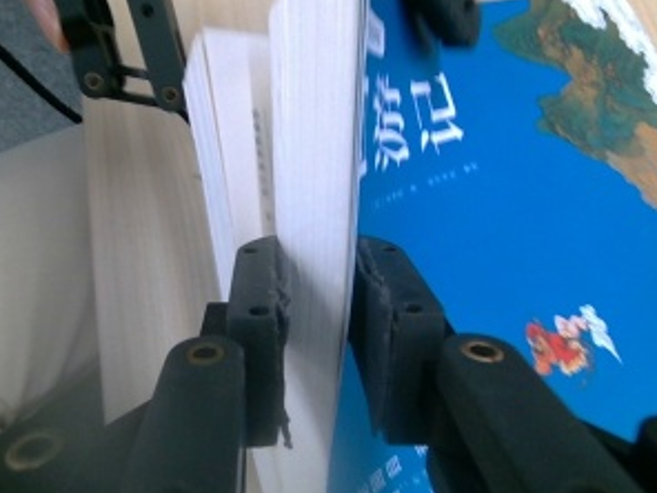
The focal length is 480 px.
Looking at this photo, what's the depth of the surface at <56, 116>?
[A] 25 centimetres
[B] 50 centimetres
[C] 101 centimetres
C
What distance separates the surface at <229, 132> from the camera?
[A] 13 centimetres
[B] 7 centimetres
A
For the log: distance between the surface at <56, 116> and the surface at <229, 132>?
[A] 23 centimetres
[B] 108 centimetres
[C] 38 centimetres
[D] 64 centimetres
B
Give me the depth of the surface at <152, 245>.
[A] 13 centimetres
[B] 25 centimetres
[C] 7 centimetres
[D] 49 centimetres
B
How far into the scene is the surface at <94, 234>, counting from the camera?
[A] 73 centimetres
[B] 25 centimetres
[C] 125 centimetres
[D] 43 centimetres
B
